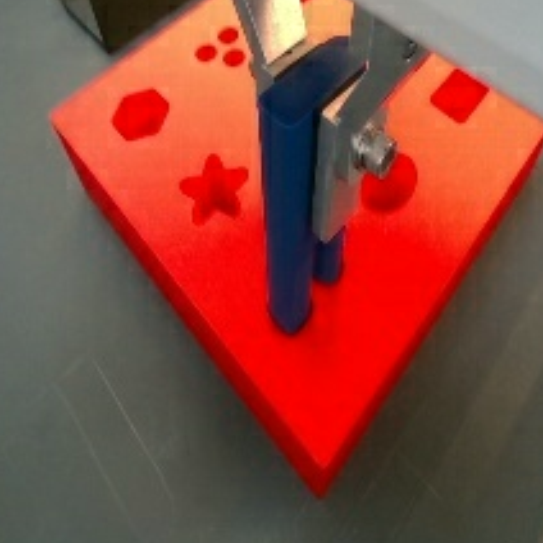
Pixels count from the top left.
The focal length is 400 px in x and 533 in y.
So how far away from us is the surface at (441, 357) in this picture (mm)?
Looking through the camera, the surface at (441, 357) is about 224mm away.
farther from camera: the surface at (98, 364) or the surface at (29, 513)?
In this photo, of the surface at (98, 364) and the surface at (29, 513), the more distant one is the surface at (98, 364).
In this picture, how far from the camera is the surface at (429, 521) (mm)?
The surface at (429, 521) has a depth from the camera of 190mm.
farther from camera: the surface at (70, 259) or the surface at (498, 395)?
As for the surface at (70, 259) and the surface at (498, 395), the farther away is the surface at (70, 259).
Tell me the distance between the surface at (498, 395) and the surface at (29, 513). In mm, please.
The distance separating the surface at (498, 395) and the surface at (29, 513) is roughly 248mm.
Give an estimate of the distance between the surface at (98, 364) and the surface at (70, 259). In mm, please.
The actual distance between the surface at (98, 364) and the surface at (70, 259) is close to 66mm.
